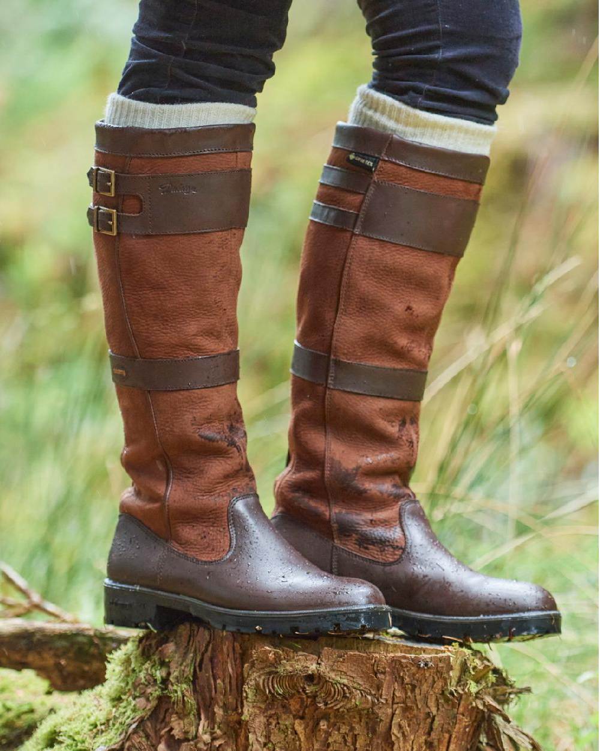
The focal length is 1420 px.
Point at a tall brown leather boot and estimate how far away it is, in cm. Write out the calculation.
Position in the image: (381, 387)
Edge pixels: (363, 128), (408, 631)
Size in pixels = sqrt((408 - 363)^2 + (631 - 128)^2) = 505 px
Actual size: about 44.8 cm
Distance = focal length * actual size / size in pixels = 1420 * 44.8 / 505 = 126.0 cm
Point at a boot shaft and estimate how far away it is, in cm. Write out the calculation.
Position in the image: (176, 321)
Edge pixels: (164, 131), (188, 552)
Size in pixels = sqrt((188 - 164)^2 + (552 - 131)^2) = 422 px
Actual size: about 35.4 cm
Distance = focal length * actual size / size in pixels = 1420 * 35.4 / 422 = 119.1 cm
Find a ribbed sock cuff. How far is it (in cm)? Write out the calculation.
Position in the image: (173, 113)
Edge pixels: (105, 112), (254, 115)
Size in pixels = sqrt((254 - 105)^2 + (115 - 112)^2) = 149 px
Actual size: about 12.0 cm
Distance = focal length * actual size / size in pixels = 1420 * 12.0 / 149 = 114.4 cm
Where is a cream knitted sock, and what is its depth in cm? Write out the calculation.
Position in the image: (419, 123)
Edge pixels: (351, 105), (491, 144)
Size in pixels = sqrt((491 - 351)^2 + (144 - 105)^2) = 145 px
Actual size: about 12.5 cm
Distance = focal length * actual size / size in pixels = 1420 * 12.5 / 145 = 122.4 cm
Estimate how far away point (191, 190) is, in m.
1.17
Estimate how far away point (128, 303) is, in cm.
118.8
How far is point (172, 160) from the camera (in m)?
1.16
